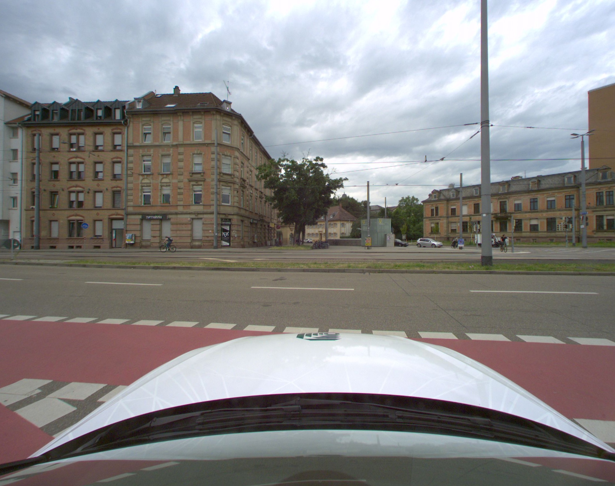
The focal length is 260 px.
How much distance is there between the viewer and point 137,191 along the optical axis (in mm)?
30008

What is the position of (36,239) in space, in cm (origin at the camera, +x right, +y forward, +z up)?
(-3020, 3018, 44)

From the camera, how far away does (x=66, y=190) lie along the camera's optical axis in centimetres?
3078

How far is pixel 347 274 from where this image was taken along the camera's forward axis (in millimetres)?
9537

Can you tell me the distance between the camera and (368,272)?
32.6ft

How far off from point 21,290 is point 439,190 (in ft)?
247

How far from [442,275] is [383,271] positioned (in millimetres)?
2031

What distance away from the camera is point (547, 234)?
50441 mm

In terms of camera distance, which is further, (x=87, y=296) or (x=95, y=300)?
(x=87, y=296)

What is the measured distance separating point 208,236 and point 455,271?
1009 inches

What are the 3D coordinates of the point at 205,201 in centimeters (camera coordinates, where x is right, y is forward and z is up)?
(-1126, 2925, 458)

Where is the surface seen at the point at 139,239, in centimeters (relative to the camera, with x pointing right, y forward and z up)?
(-1886, 3018, 43)

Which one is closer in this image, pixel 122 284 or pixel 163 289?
pixel 163 289

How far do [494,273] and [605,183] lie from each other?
189 feet

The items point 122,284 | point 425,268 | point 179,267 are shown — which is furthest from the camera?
point 179,267

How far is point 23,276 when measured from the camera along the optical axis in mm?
10665

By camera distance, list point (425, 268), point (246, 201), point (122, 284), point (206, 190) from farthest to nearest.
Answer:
point (246, 201) > point (206, 190) > point (425, 268) > point (122, 284)

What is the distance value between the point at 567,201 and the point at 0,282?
78.0 meters

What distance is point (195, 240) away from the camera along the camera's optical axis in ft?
96.9

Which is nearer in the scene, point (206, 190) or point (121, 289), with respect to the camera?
point (121, 289)

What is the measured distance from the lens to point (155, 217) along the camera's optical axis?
29.8 meters

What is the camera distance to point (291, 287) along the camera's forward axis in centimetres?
752

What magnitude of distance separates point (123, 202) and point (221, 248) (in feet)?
40.9
